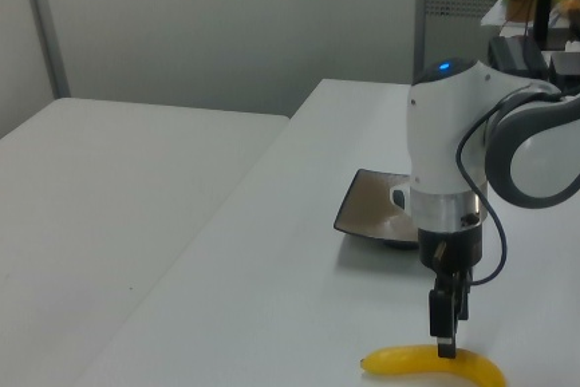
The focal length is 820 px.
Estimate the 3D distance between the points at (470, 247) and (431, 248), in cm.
4.4
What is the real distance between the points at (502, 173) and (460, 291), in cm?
21.0
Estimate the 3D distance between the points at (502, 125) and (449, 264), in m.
0.195
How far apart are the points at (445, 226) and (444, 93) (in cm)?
15.3
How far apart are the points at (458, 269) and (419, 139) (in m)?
0.166
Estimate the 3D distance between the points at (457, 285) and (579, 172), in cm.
22.8
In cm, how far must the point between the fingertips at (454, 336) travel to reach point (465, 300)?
5.3
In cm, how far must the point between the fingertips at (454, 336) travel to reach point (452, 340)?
5.6
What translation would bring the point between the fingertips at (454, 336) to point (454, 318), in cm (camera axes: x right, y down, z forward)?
-1.5, -2.6, -6.9
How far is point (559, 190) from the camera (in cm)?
80.4
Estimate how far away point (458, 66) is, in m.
0.863
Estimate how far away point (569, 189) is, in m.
0.810
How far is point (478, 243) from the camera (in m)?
0.958
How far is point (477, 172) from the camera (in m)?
0.910
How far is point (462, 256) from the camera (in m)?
0.953
